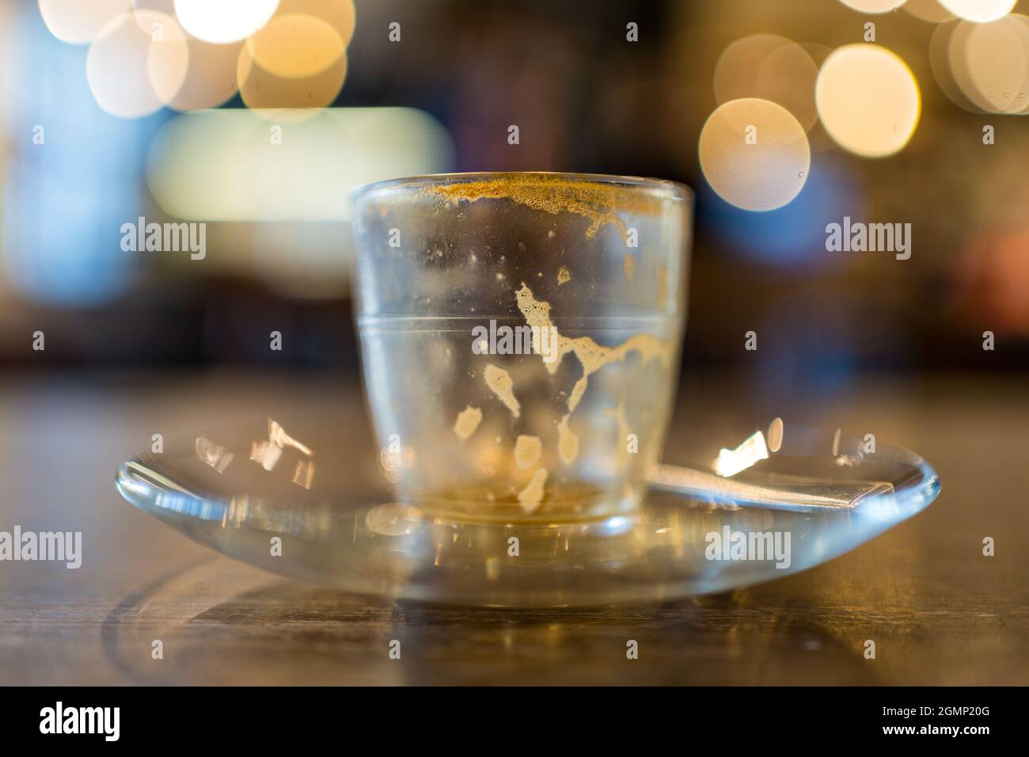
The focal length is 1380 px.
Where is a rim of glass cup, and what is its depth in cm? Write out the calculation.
Pixel: (510, 177)
Edge pixels: (356, 187), (692, 192)
Span in the image = √((692 − 356)² + (192 − 187)²) = 336 px
Physical span ≈ 5.8 cm
Distance from the camera = focal length × physical span / span in the image = 1380 × 5.8 / 336 = 23.8 cm
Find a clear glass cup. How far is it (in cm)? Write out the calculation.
Pixel: (522, 336)
Edge pixels: (513, 523), (528, 173)
Span in the image = √((528 − 513)² + (523 − 173)²) = 350 px
Physical span ≈ 6.1 cm
Distance from the camera = focal length × physical span / span in the image = 1380 × 6.1 / 350 = 24.1 cm
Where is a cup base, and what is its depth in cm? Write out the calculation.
Pixel: (525, 507)
Edge pixels: (407, 504), (639, 502)
Span in the image = √((639 − 407)² + (504 − 502)²) = 232 px
Physical span ≈ 4.1 cm
Distance from the camera = focal length × physical span / span in the image = 1380 × 4.1 / 232 = 24.4 cm
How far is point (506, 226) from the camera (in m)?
0.24
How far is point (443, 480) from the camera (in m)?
0.25
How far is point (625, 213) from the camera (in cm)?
24.0
